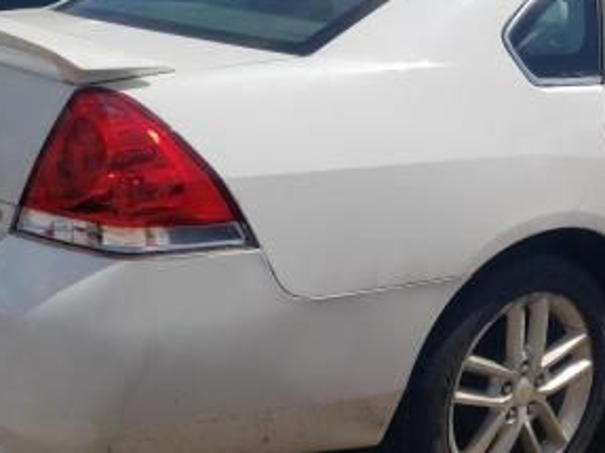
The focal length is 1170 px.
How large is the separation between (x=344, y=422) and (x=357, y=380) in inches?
4.3

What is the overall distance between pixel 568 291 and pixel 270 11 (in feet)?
3.34

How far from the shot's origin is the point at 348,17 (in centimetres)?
271

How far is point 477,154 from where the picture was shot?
2612mm

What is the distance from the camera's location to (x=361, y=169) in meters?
2.45

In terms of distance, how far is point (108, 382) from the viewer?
2.26 metres

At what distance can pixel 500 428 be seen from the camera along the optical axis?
9.47 feet

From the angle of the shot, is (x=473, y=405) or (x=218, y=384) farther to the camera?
(x=473, y=405)

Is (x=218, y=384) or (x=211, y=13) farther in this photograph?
(x=211, y=13)

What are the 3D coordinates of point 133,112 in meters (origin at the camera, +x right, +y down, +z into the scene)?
(-0.32, -0.22, 2.31)

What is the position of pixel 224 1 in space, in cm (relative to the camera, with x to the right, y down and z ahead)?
(-20, -59, 309)

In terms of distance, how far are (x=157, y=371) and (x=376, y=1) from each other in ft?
3.41

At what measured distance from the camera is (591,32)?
2.98 metres

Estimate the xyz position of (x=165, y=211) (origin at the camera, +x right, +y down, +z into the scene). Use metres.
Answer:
(-0.26, -0.03, 2.27)

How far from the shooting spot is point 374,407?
8.45 ft

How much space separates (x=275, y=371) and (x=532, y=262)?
2.48 feet

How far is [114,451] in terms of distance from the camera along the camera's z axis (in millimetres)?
2352

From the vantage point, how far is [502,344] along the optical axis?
2.86 meters

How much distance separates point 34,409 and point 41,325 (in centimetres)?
17

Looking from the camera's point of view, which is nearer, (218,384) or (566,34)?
(218,384)

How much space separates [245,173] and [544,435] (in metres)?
1.22
